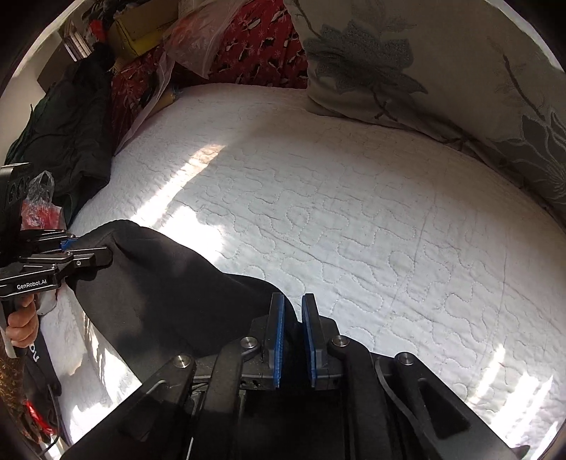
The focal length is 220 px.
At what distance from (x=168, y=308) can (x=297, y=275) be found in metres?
0.11

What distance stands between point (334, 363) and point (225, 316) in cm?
9.7

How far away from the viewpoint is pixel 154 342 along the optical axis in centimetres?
14.2

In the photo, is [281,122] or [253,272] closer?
[253,272]

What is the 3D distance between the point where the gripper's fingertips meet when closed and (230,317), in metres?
0.05

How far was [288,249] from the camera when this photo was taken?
177mm

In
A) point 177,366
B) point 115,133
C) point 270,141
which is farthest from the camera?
point 115,133

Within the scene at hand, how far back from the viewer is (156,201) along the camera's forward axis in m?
0.25

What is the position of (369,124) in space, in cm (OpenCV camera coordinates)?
(10.2, -15.0, 23.2)

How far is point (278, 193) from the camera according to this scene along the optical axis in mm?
204

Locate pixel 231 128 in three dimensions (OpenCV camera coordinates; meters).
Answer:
(-0.084, -0.169, 0.282)

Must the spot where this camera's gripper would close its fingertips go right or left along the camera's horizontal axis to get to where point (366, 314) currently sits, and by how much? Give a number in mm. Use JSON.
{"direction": "right", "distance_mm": 53}

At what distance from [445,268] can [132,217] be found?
1.194 feet

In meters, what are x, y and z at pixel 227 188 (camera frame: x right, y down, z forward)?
(-0.066, -0.058, 0.223)

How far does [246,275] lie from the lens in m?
0.18

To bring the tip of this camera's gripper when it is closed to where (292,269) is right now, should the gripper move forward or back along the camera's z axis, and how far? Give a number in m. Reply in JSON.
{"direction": "forward", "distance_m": 0.039}

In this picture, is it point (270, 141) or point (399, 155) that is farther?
point (270, 141)

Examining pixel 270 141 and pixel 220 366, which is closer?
pixel 220 366

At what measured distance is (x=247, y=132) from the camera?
0.27 m

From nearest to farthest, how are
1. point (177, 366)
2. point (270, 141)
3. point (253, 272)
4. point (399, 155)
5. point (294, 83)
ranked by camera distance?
point (177, 366) < point (253, 272) < point (399, 155) < point (270, 141) < point (294, 83)

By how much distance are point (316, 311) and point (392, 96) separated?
0.828 feet

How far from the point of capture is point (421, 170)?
0.18 meters

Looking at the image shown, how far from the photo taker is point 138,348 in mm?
140

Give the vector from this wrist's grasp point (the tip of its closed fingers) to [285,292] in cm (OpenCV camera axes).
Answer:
(-0.3, 0.1, 3.3)

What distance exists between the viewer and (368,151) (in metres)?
0.21

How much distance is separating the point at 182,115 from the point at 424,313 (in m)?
0.51

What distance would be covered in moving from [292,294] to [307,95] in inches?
10.84
